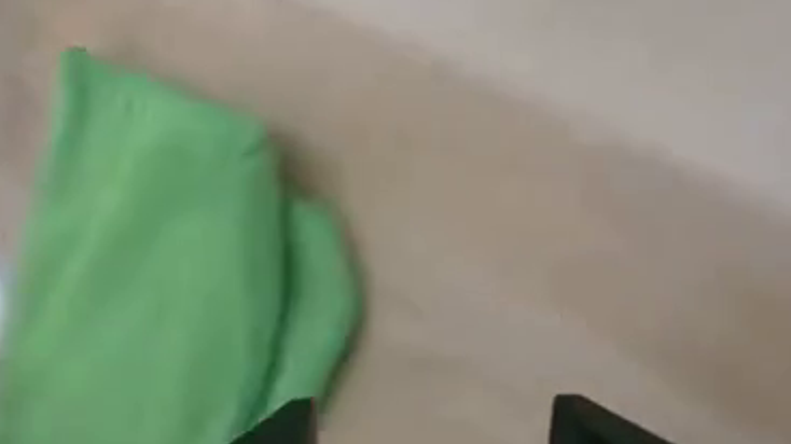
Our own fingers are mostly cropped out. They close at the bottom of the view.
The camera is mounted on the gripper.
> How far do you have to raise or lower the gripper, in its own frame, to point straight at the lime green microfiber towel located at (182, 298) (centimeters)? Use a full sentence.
In the gripper's own frame, the vertical correction needed to align with the lime green microfiber towel located at (182, 298) is 4.3 centimeters down.
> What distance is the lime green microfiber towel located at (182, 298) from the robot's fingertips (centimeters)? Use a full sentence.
The lime green microfiber towel lies roughly 20.1 centimeters from the fingertips.
